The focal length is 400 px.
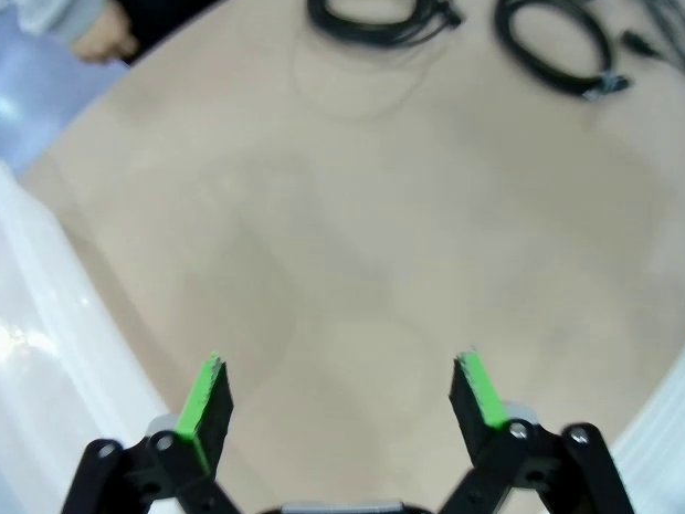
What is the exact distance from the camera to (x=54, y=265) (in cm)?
24.1

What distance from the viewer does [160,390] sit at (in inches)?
11.63

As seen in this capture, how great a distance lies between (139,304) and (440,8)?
399 mm

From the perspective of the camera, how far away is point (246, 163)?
329 millimetres

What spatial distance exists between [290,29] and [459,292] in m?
0.294

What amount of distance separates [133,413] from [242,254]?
15.0 centimetres

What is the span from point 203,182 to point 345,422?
22.9cm

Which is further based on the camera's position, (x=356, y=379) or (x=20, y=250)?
(x=356, y=379)

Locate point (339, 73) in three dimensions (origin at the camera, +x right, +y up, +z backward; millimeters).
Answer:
(-2, 167, -341)

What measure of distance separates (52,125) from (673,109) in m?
2.000

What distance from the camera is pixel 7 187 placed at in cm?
21.5

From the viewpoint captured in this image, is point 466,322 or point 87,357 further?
point 466,322

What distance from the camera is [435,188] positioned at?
0.320 m

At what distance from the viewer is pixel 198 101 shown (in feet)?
1.121

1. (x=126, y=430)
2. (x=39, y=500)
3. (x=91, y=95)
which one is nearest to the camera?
(x=126, y=430)

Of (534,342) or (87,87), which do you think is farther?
(87,87)

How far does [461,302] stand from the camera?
11.99 inches

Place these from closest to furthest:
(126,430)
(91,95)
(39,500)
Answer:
(126,430), (39,500), (91,95)

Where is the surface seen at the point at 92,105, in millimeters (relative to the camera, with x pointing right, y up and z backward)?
(-265, 162, -348)

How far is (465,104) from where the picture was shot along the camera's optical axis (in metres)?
0.333

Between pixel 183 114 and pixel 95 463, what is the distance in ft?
1.086

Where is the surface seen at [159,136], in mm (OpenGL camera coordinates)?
(-170, 113, -337)

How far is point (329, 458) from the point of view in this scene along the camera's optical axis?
0.286 m
